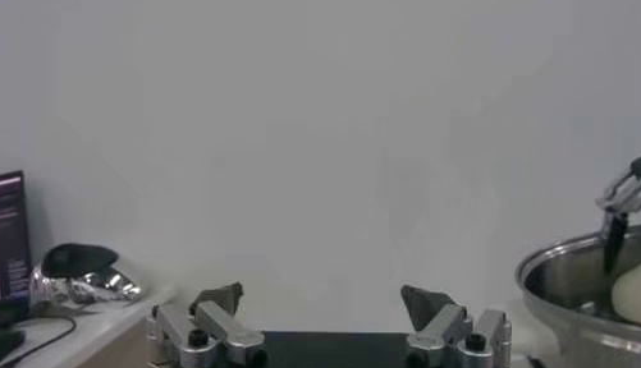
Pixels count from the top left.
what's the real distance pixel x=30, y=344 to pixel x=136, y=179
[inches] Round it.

12 in

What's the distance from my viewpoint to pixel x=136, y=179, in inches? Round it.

29 in

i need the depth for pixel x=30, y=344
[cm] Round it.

53 cm

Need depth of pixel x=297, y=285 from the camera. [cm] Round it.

72 cm

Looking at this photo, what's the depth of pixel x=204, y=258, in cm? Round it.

74 cm

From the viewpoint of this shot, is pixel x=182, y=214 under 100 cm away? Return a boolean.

true

